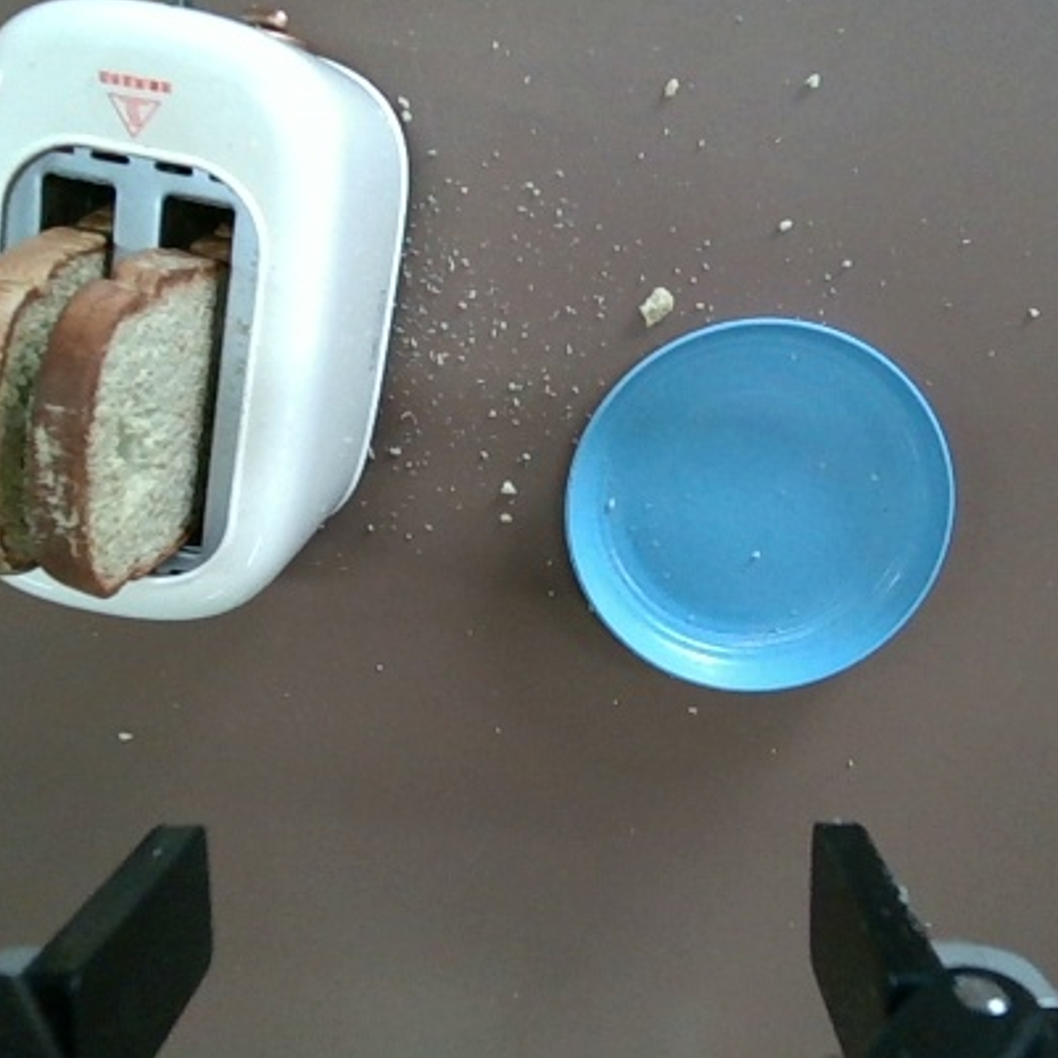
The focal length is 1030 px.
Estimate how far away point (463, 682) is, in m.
0.564
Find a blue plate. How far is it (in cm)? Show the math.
Position in the image: (761, 502)
Opposite edges: (568, 505), (953, 505)
Size in pixels = 953 - 568 = 385 px
Actual size ≈ 19.5 cm
Distance from the camera = focal length * actual size / size in pixels = 1030 * 19.5 / 385 = 52.2 cm
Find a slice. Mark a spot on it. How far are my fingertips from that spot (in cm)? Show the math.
Where the fingertips would meet: at (514, 846), depth ≈ 16.4 cm
Slice: at (122, 410), depth ≈ 30.9 cm
Ahead = object depth - fingertip depth = 30.9 - 16.4 = 14.5 cm
Right of the fingertips ≈ -12.8 cm
Down from the fingertips ≈ -7.7 cm
Straight-line distance = sqrt(ahead^2 + right^2 + down^2) = sqrt(14.5^2 + (-12.8)^2 + (-7.7)^2) = 20.8 cm
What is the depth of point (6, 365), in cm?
29.9
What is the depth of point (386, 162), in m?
0.442
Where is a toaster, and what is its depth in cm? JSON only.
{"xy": [180, 117], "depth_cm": 33.7}
